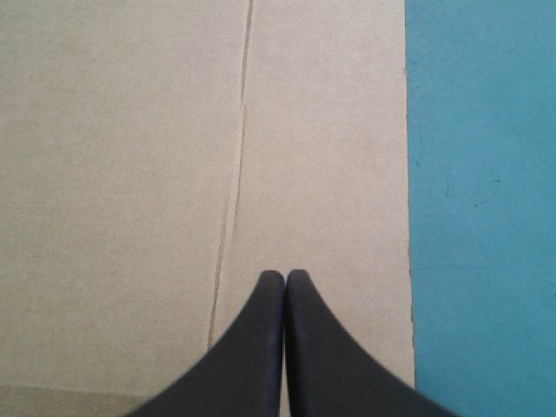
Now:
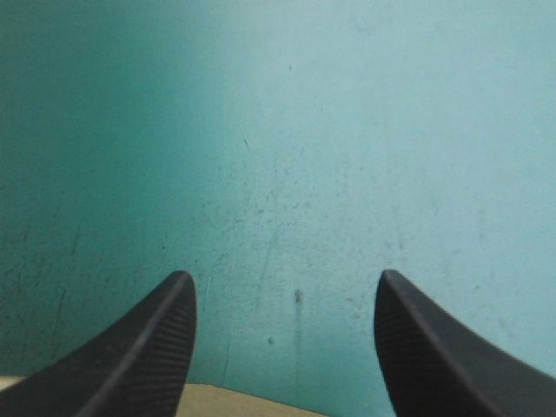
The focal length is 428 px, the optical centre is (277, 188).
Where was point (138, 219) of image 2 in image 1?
out of view
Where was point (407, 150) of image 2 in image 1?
out of view
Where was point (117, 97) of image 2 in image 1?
out of view
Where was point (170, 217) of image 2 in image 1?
out of view
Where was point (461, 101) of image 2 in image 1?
out of view
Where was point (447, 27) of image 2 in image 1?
out of view
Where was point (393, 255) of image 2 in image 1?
out of view
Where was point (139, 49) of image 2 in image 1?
out of view
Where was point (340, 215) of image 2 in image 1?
out of view
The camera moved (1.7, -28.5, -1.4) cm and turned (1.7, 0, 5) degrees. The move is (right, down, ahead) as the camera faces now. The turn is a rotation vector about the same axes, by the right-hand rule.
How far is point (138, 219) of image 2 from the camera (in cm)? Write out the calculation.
Same point in image 1: out of view, so can't triangulate
Depth ≈ 37.6 cm
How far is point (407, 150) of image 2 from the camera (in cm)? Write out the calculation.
Same point in image 1: out of view, so can't triangulate
Depth ≈ 37.1 cm
